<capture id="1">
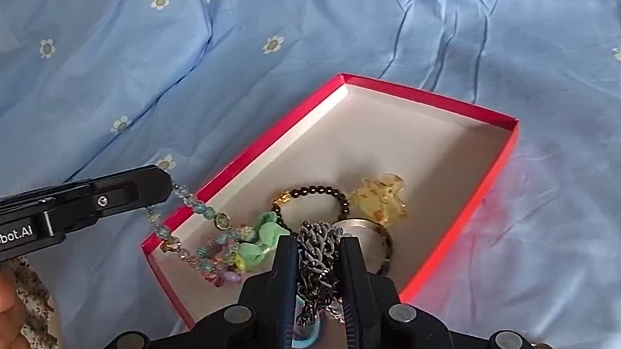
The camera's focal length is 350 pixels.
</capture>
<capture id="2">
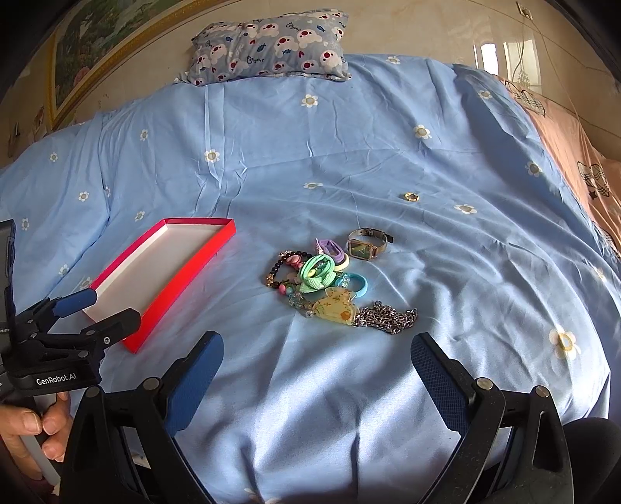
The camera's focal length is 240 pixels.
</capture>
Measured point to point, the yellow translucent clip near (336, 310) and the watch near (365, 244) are 5 inches apart.
